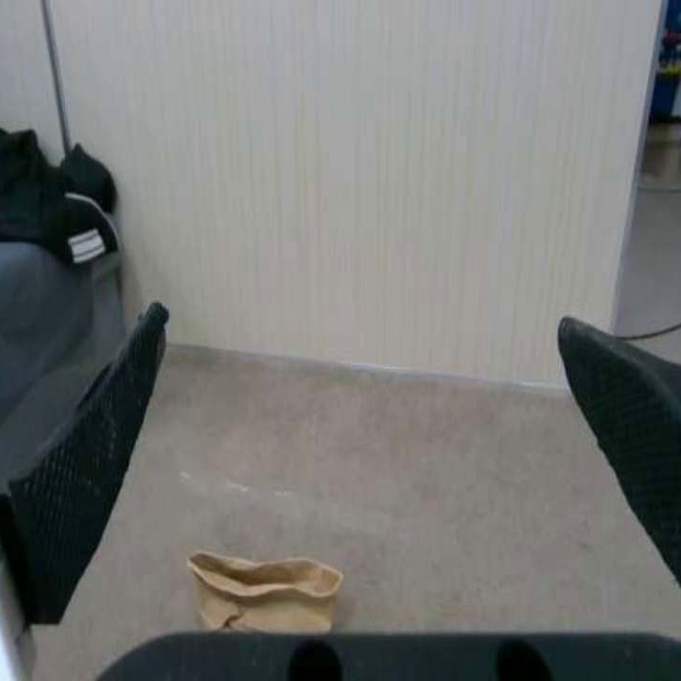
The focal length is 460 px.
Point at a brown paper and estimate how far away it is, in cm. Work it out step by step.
Location: (283, 597)
Edges: (196, 590), (334, 598)
Apparent size = √((334 − 196)² + (598 − 590)²) = 138 px
Real size ≈ 18.4 cm
Depth = focal length × real size ÷ apparent size = 460 × 18.4 ÷ 138 = 61.3 cm
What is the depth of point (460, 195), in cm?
101.0
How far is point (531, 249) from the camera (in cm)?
101.0
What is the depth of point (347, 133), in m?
1.021
